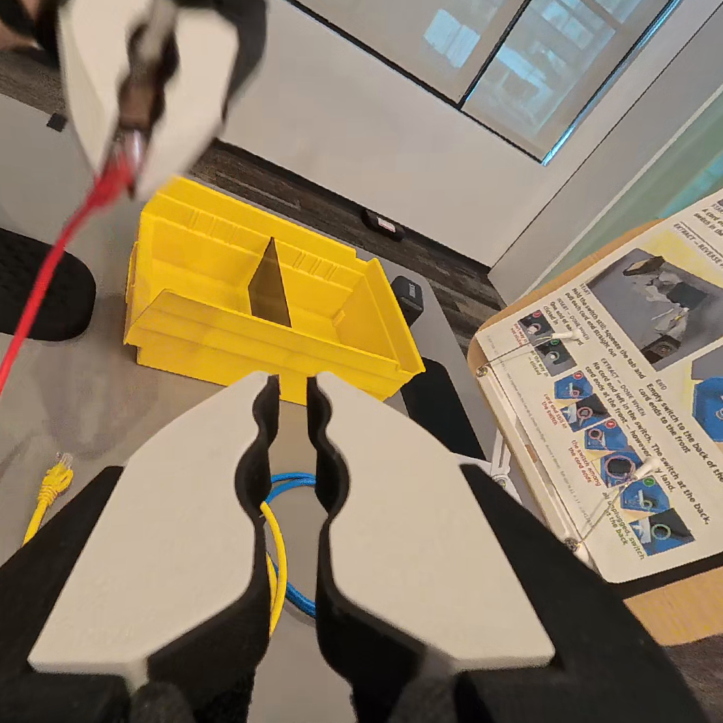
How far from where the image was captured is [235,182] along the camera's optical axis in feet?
8.971

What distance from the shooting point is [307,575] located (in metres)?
0.422

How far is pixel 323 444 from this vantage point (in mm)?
100

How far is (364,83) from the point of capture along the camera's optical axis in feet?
9.653

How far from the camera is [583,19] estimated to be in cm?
310.3

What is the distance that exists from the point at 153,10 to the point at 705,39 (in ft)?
12.326

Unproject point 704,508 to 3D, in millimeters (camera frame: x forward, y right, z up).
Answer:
(396, 236, -107)

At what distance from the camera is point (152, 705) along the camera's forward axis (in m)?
0.053

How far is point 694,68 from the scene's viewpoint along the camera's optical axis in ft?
10.383

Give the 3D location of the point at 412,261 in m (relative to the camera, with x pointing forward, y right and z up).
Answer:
(3.357, 0.266, 0.593)

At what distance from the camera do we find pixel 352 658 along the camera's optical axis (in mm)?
69

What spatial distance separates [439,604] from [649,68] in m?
3.919

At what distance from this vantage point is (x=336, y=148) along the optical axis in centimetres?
312.2

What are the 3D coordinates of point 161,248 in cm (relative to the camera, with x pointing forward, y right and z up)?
(60.7, -24.2, 13.0)
